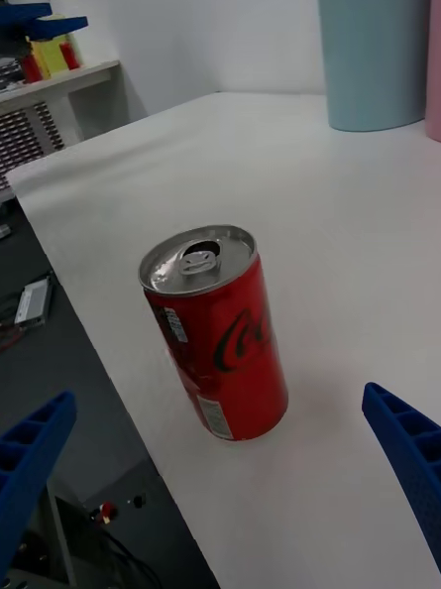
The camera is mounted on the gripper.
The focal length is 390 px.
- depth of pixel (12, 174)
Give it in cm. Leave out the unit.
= 85.5
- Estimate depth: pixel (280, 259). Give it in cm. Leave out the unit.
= 33.7
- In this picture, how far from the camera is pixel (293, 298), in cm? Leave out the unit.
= 28.9
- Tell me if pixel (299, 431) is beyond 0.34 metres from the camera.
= No
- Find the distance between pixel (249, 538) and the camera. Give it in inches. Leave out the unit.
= 6.6
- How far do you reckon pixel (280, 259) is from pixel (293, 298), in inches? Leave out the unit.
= 2.3
